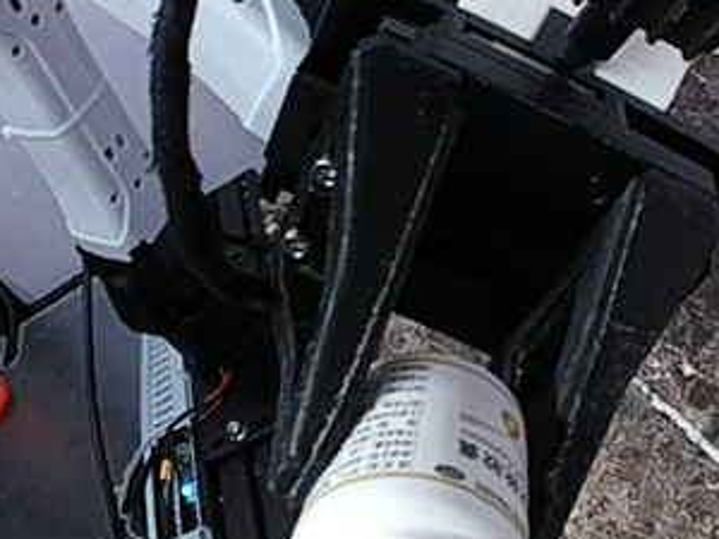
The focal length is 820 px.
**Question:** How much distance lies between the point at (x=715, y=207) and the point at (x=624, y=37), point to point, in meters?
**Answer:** Roughly 0.039 m in a straight line.

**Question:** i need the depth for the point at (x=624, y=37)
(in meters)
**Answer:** It's about 0.144 m away.

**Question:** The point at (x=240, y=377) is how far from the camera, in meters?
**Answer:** It's roughly 0.569 m from the lens.

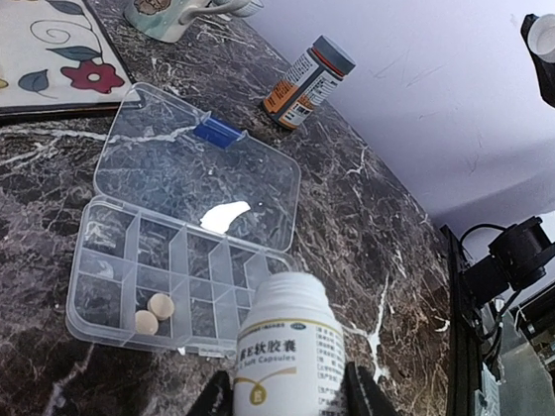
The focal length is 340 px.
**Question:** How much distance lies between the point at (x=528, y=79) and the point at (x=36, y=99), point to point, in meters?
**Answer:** Roughly 0.729 m in a straight line.

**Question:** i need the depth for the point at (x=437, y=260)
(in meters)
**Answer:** It's about 0.467 m away.

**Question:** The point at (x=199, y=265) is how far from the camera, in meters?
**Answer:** It's roughly 0.173 m from the lens.

